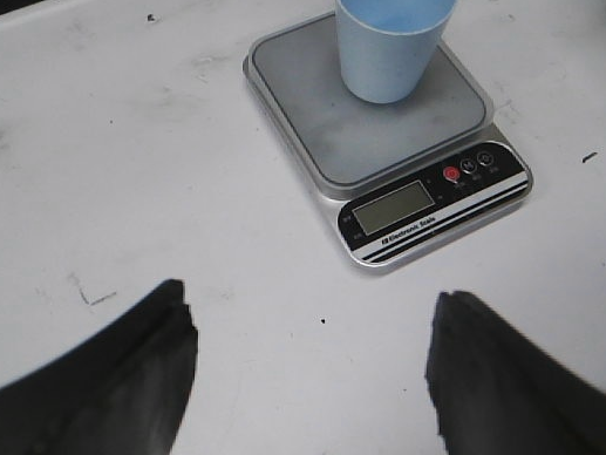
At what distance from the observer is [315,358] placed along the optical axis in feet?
1.207

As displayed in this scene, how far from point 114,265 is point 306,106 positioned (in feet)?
0.560

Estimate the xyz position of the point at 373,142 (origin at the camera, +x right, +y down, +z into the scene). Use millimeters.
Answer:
(49, -59, 394)

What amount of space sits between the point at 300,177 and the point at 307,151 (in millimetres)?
35

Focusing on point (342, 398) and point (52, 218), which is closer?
point (342, 398)

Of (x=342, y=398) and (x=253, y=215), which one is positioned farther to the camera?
(x=253, y=215)

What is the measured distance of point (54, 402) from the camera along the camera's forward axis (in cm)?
7.5

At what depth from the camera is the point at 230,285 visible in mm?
388

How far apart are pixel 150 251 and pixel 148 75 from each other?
154mm

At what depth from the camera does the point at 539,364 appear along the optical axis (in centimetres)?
8.7

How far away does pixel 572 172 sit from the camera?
426mm

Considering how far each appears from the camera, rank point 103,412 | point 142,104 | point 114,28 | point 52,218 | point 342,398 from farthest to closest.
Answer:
point 114,28
point 142,104
point 52,218
point 342,398
point 103,412

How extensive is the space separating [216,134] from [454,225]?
7.49 inches

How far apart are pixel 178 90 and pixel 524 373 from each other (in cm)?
41.5

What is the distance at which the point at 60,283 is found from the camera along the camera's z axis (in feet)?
1.276

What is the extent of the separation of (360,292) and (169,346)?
0.953ft

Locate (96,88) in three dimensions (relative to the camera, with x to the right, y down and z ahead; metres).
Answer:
(-0.163, -0.110, 0.457)

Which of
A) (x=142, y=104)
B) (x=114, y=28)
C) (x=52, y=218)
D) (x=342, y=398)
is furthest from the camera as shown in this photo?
(x=114, y=28)

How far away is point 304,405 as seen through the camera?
1.169ft

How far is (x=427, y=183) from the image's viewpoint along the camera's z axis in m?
0.397

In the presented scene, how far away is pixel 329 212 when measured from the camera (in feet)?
1.282

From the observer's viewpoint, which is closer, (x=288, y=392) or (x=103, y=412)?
(x=103, y=412)

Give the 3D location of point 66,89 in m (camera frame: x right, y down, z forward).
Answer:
(-0.186, -0.109, 0.456)
